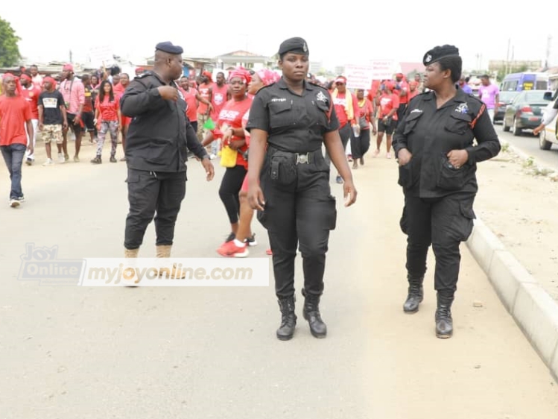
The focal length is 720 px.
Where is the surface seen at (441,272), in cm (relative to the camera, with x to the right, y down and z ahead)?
(111, 43, 494)

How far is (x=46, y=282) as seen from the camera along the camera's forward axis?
6.01 meters

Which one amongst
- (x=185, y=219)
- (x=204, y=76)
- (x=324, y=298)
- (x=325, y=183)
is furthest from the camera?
(x=204, y=76)

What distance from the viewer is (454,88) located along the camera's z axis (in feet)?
16.0

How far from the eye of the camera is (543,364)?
4353 mm

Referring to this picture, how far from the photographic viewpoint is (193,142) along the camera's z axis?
631 centimetres

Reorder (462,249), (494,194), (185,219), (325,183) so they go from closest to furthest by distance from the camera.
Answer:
(325,183) < (462,249) < (185,219) < (494,194)

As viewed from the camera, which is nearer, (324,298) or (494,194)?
(324,298)

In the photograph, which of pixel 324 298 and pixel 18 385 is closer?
pixel 18 385

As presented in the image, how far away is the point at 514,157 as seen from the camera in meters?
16.2

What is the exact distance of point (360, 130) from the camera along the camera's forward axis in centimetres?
1317

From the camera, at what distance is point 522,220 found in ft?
27.8

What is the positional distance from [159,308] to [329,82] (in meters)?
12.9

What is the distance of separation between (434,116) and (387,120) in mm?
10736

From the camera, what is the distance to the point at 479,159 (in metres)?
4.79

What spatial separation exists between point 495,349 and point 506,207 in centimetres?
509

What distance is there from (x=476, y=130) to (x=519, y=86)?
34.7 meters

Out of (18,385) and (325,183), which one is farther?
(325,183)

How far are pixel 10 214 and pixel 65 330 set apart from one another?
4.62 metres

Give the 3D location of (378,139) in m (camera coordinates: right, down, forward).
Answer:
(2.30, -1.62, 16.72)

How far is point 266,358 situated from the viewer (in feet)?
14.5

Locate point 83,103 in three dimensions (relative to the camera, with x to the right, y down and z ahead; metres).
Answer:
(-4.20, -2.28, 15.46)

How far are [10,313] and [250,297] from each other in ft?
5.89
